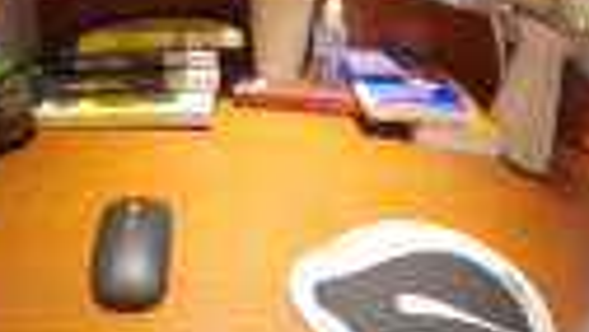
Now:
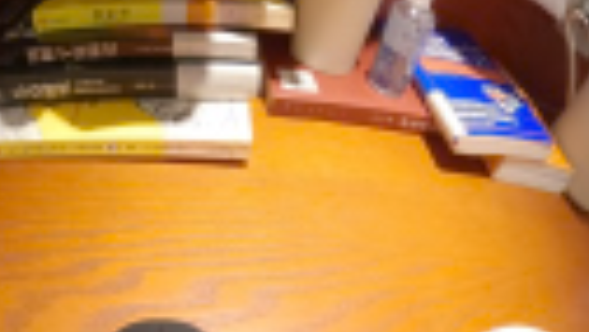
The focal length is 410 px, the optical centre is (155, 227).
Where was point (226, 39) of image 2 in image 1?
[198, 55]
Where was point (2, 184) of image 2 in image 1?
[53, 141]
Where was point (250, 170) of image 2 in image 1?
[212, 133]
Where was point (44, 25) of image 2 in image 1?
[85, 47]
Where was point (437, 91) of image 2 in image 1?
[360, 81]
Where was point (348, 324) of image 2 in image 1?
[265, 205]
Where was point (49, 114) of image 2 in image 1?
[86, 101]
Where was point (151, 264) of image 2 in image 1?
[141, 174]
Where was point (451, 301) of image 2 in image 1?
[354, 202]
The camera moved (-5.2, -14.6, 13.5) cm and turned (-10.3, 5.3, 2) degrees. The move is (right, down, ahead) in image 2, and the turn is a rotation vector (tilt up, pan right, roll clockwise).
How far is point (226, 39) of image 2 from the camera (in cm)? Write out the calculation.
Same point in image 1: (198, 55)
Lens distortion: too large to triangulate
Depth by eye: about 27.5 cm
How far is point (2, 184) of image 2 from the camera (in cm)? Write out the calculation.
Same point in image 1: (53, 141)
Lens distortion: too large to triangulate
Depth by eye: about 29.4 cm
